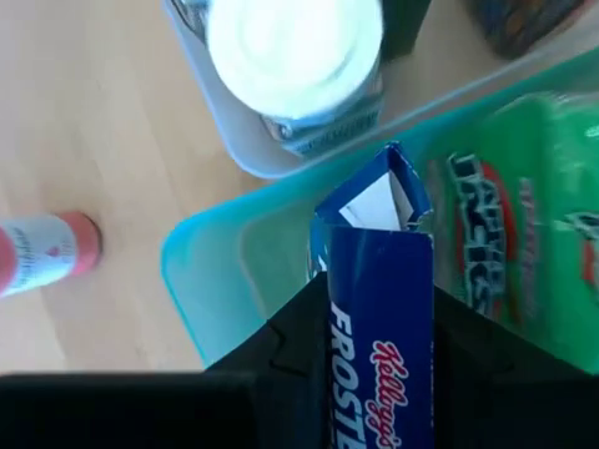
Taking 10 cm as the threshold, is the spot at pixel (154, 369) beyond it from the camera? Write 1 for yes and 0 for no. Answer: 1
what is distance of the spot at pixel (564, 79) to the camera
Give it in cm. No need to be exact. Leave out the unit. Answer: 18
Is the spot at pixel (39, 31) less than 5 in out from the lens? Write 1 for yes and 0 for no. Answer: 0
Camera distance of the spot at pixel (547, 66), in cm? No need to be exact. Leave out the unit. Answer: 19
